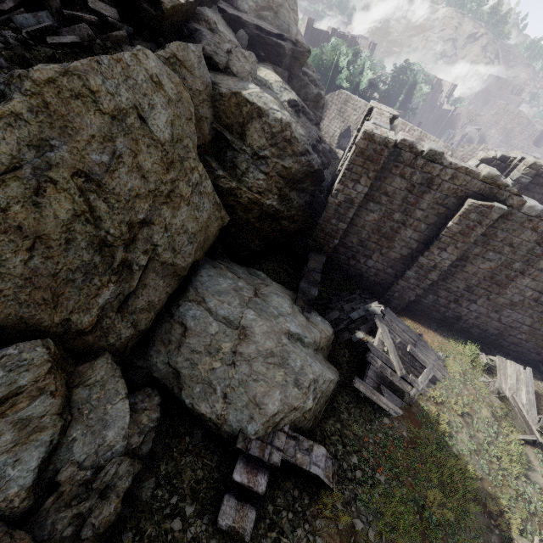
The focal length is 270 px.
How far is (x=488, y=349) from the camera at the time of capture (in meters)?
14.9

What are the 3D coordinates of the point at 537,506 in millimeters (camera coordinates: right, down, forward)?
(9062, 7993, 9250)

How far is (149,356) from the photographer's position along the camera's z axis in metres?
8.46

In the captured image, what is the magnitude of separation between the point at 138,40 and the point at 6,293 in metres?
9.06

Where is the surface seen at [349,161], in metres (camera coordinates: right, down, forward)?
(3.24, -4.54, 11.21)

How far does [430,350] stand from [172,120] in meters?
13.8

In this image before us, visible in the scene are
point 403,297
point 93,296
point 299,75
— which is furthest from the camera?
point 299,75

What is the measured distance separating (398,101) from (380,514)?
6118 cm

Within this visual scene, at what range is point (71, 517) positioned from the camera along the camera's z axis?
5.32m

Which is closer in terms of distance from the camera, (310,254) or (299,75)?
(310,254)

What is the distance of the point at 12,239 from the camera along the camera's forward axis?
5.27 metres

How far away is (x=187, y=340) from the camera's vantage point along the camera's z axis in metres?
8.63

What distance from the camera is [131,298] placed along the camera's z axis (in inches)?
301

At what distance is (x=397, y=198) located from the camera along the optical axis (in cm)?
1188

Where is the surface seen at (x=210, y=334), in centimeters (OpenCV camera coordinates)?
(-194, 202, 870)

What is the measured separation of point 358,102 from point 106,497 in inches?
1470

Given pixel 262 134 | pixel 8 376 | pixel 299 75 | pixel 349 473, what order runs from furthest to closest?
pixel 299 75 → pixel 262 134 → pixel 349 473 → pixel 8 376

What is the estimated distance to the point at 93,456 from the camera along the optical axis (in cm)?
594

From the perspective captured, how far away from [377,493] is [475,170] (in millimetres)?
11585

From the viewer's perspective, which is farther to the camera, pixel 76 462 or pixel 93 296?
pixel 93 296

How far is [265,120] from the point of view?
35.9 ft

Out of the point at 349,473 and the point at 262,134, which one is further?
the point at 262,134

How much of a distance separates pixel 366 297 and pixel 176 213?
1045 cm
